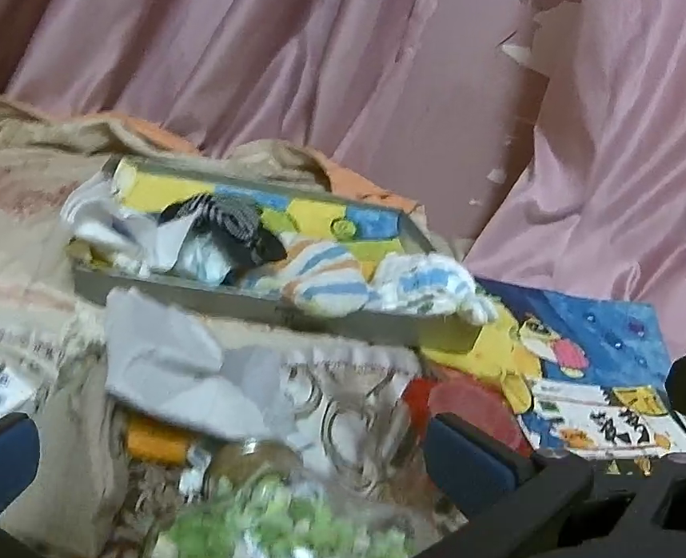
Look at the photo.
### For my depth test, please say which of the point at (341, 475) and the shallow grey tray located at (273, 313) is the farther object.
The shallow grey tray located at (273, 313)

